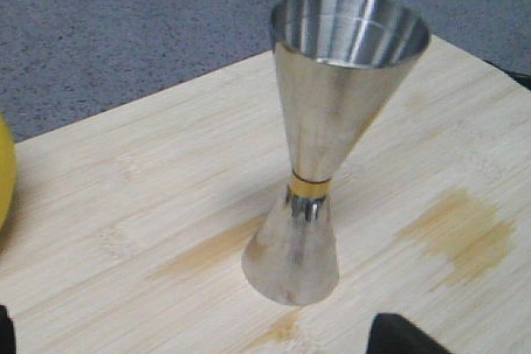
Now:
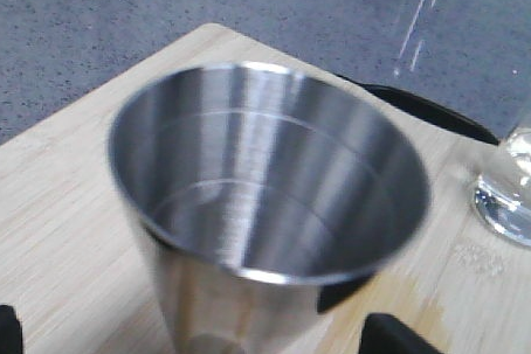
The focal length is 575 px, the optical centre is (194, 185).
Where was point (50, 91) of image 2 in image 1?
[243, 49]
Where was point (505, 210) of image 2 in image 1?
out of view
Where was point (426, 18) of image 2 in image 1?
out of view
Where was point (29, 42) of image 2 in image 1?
[234, 14]
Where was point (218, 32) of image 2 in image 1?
hidden
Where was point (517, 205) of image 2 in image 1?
out of view
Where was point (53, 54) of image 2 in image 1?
[250, 23]
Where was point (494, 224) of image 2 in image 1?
out of view
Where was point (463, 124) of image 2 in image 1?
out of view
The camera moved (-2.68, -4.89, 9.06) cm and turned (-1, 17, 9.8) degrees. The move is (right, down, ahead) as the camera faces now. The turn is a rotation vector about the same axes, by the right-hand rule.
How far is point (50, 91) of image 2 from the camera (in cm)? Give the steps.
In image 1: (243, 49)
Lens distortion: small
Corrected for the turn = (243, 49) rotated by (1, -17, -9.8) degrees = (45, 43)
Disparity in y = 43 - 91 = -48 px
Pixels from centre = 43 - 185 = -142 px
Depth = (focal length × move down - pixels from centre × move ahead) / disparity = (575 × (-4.89) - (-142) × 9.06) / (-48) = (-2811.75 - (-1286.52)) / (-48) = -1525.23 / (-48) = 31.8 cm
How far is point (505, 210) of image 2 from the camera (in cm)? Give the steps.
In image 1: out of view, so can't triangulate
Depth by eye ≈ 24.8 cm
